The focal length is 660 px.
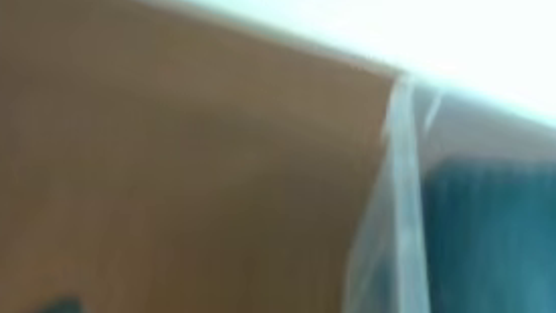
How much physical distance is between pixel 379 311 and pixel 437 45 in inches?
13.86

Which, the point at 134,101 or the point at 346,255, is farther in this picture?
the point at 134,101

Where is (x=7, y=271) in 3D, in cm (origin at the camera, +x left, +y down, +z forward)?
(13.4, 5.7, 37.7)

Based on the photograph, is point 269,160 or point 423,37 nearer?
point 269,160

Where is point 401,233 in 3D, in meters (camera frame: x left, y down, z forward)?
(-0.051, 0.032, 0.271)

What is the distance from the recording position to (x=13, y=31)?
53.6 cm

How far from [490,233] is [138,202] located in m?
0.235

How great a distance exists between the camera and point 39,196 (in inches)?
16.52

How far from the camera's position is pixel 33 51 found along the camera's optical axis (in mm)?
524

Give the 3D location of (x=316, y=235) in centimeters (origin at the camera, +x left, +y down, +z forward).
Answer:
(-2.8, 5.2, 45.2)

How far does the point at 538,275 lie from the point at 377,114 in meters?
0.340

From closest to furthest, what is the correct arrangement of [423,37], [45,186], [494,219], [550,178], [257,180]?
[494,219] < [550,178] < [45,186] < [257,180] < [423,37]

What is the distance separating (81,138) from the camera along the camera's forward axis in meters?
0.468

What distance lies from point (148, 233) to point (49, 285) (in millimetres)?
63

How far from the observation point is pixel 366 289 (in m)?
0.398

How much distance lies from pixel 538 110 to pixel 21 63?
495 millimetres

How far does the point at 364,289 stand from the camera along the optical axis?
0.401m

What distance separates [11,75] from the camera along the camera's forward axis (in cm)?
49.7

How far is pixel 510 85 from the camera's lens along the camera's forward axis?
0.670 m

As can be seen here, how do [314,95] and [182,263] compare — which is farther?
[314,95]

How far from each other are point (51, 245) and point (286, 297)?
132mm

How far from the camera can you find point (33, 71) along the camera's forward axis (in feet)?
1.659

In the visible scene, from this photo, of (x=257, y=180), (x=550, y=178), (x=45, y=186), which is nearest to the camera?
(x=550, y=178)
